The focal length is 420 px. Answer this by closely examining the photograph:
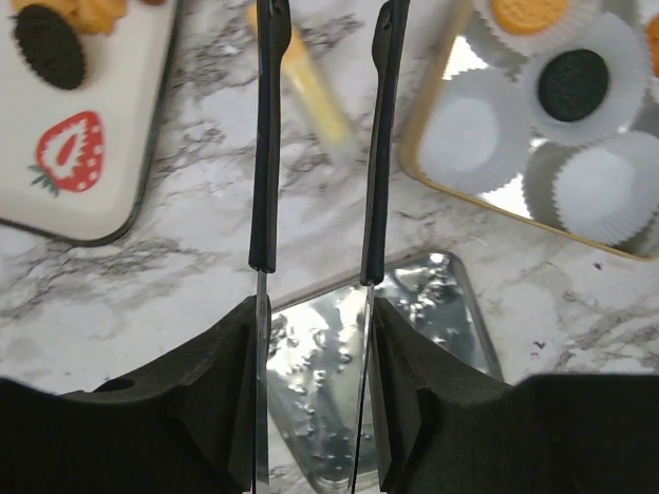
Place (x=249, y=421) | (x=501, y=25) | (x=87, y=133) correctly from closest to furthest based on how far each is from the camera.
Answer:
1. (x=249, y=421)
2. (x=501, y=25)
3. (x=87, y=133)

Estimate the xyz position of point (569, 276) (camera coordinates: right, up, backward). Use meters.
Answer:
(0.191, -0.023, -0.324)

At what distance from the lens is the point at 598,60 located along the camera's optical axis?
0.270m

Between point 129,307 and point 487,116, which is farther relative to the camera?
point 129,307

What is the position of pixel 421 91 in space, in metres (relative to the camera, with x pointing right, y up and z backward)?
(0.064, 0.108, -0.286)

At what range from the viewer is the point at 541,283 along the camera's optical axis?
325 millimetres

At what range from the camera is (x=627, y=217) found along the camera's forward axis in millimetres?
290

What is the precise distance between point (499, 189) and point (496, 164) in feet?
0.062

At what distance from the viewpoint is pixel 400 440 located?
0.088 metres

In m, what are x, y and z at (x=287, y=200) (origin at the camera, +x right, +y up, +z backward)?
(-0.031, 0.035, -0.308)

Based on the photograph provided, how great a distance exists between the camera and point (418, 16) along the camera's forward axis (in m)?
0.278

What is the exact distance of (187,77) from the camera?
287mm

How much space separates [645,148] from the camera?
0.922 feet

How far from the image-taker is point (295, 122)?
294mm

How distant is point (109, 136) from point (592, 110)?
1.099 ft

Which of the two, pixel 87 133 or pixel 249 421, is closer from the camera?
pixel 249 421

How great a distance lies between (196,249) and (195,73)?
0.126m

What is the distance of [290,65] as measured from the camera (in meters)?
0.270

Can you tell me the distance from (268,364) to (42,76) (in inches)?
10.22

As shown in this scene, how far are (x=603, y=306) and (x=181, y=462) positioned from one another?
0.361m

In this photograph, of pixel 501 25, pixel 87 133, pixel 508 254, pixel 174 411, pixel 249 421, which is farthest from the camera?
pixel 508 254
